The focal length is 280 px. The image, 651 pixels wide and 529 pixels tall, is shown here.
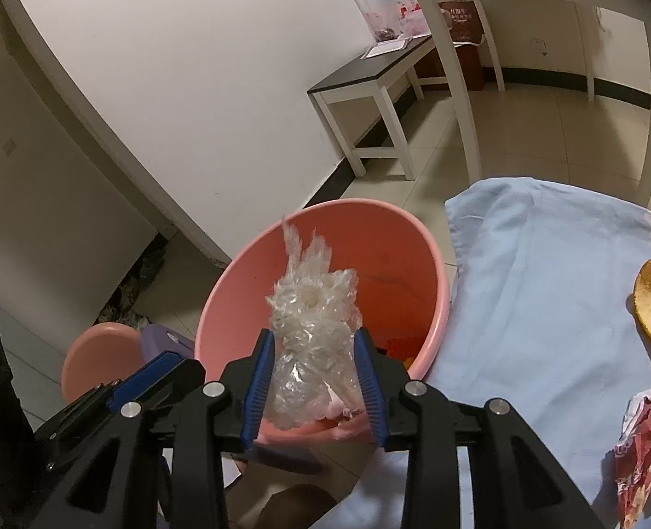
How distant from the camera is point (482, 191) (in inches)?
9.09

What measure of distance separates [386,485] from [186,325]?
121.2cm

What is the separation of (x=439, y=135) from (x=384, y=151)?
1.236 feet

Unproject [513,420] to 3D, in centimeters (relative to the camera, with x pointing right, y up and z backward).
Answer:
(5.4, -4.4, -5.8)

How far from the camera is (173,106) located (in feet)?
1.997

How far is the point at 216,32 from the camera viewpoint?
60.9cm

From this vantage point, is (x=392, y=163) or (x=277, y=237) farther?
(x=392, y=163)

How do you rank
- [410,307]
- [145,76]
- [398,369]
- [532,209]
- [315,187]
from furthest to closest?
[315,187] > [145,76] > [410,307] > [532,209] > [398,369]

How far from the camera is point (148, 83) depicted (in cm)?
53.2

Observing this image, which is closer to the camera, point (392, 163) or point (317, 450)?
point (317, 450)

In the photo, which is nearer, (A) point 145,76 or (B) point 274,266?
(B) point 274,266

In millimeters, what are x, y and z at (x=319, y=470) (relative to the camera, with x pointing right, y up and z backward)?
(-10, -468, -520)

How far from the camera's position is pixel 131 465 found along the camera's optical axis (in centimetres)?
4.2

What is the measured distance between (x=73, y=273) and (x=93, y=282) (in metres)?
0.166

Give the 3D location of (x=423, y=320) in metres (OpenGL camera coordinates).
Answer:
(0.113, -0.064, -0.306)

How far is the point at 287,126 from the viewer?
911 millimetres

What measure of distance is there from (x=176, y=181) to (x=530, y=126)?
4.734 ft

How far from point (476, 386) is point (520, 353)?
0.121ft

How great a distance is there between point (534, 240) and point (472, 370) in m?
0.117

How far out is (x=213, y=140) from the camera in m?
0.734

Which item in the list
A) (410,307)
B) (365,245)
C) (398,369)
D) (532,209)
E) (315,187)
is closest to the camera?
(398,369)

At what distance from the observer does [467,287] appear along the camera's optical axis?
7.45 inches

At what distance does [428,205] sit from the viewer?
0.935 meters
